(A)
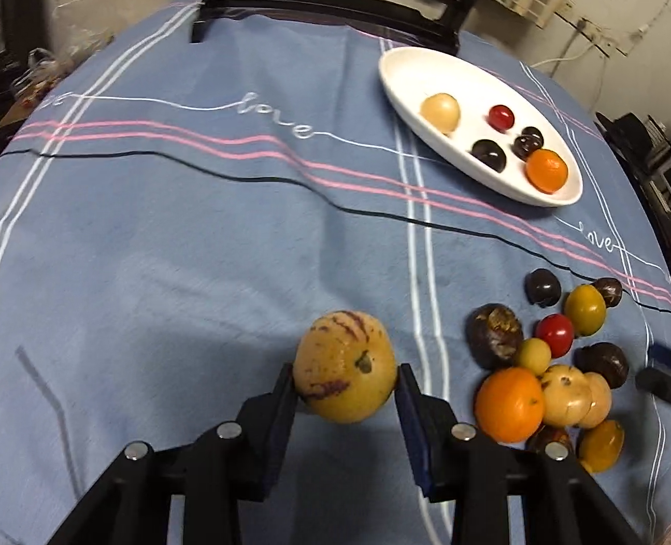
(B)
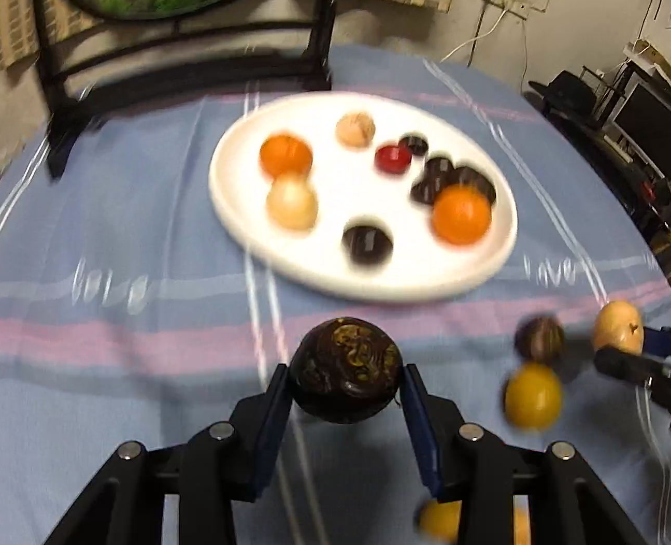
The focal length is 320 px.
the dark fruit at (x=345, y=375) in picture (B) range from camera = 10.5 cm.
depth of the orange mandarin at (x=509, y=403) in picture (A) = 13.9 cm.
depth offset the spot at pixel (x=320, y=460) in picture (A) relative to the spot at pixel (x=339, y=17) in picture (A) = -21.9 cm.
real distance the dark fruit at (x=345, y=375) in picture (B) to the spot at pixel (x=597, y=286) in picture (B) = 29.5 cm.
